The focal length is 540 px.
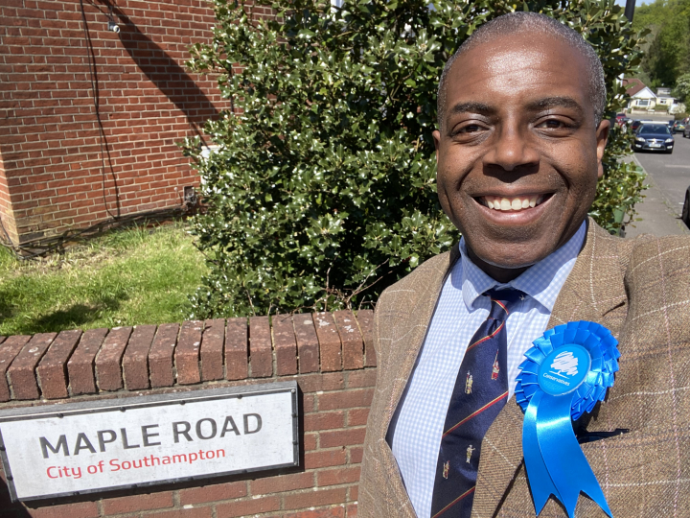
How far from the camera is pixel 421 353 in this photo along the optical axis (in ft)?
5.08

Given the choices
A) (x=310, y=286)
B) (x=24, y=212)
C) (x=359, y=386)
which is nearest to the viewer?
(x=359, y=386)

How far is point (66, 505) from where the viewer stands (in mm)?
2234

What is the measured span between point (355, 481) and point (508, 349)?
4.85 feet

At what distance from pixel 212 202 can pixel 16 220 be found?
3.79 m

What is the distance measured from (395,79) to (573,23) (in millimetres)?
878

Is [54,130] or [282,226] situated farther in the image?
[54,130]

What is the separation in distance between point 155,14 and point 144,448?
5.89m

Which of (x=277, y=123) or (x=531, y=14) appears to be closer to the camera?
(x=531, y=14)

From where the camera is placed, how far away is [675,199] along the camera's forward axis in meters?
14.6

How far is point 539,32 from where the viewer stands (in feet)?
4.01

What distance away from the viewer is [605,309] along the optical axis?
1.19m

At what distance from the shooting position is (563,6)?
277cm

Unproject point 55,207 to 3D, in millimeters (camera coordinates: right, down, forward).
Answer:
(-3292, -582, 6210)

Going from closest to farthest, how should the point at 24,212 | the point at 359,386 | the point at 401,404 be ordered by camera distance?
the point at 401,404 < the point at 359,386 < the point at 24,212

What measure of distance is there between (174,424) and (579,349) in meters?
1.63

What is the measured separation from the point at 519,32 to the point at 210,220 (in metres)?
2.36

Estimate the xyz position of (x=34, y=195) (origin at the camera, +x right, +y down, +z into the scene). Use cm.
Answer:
(-344, -70, 605)

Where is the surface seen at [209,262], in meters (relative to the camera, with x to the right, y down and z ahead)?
(-0.84, 0.02, 3.36)

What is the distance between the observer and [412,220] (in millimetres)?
2598

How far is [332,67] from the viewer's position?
271cm

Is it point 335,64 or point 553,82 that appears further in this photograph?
point 335,64

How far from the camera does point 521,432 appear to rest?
1.12m
